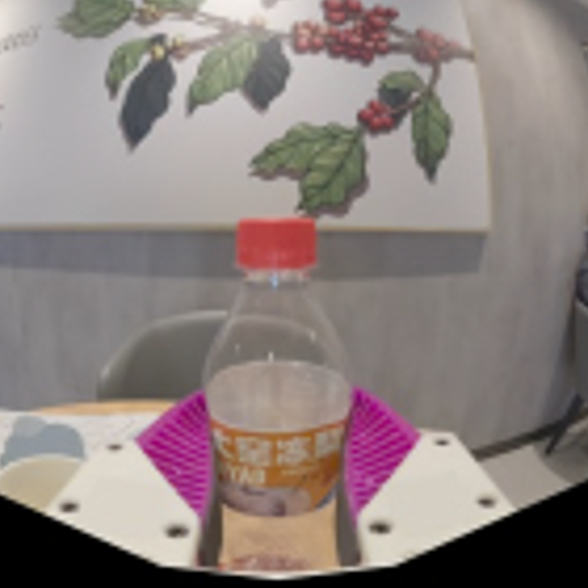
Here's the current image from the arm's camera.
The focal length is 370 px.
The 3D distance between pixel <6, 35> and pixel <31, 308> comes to 126.2cm.
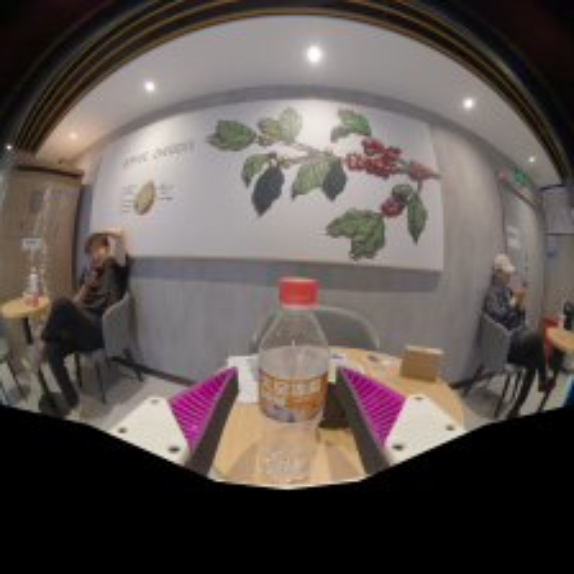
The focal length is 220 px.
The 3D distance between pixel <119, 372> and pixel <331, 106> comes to 281.2cm.
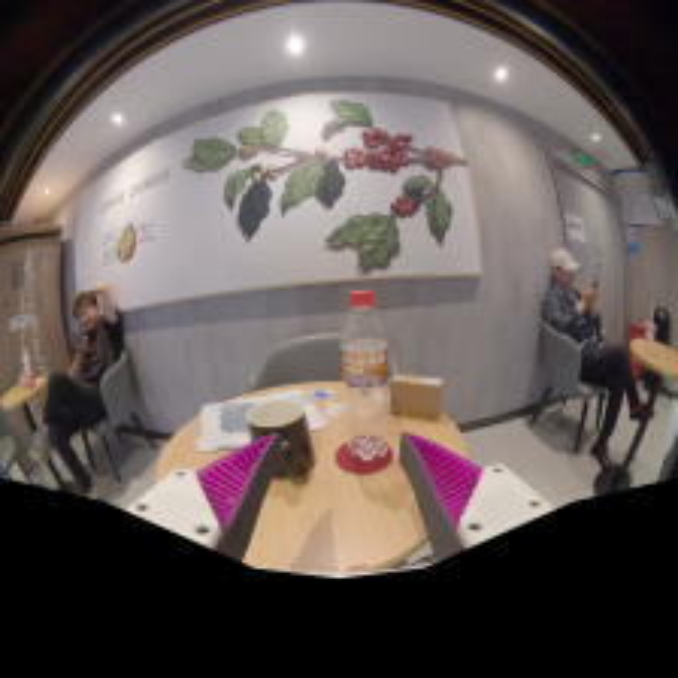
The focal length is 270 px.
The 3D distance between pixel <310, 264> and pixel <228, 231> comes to 49.8cm.
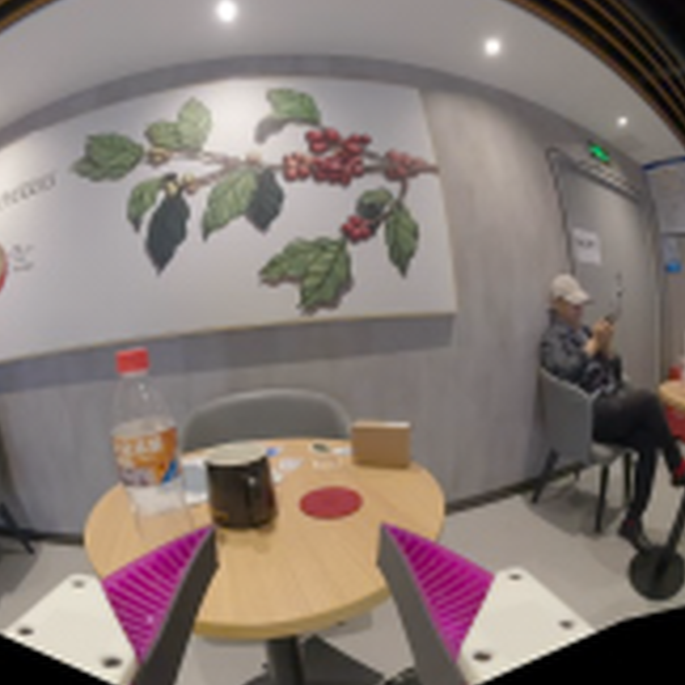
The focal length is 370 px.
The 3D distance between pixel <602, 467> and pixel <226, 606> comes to 179.1cm.
